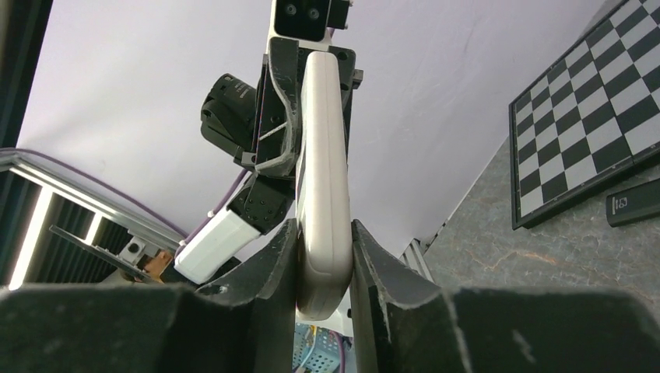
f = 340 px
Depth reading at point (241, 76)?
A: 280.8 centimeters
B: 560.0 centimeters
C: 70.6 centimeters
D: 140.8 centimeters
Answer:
C: 70.6 centimeters
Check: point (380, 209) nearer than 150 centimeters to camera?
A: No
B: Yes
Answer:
B: Yes
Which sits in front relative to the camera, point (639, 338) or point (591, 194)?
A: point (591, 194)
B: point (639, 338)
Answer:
B: point (639, 338)
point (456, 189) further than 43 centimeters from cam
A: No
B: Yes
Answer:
B: Yes
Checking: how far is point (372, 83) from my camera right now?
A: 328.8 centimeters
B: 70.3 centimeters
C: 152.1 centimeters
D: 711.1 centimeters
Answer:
B: 70.3 centimeters
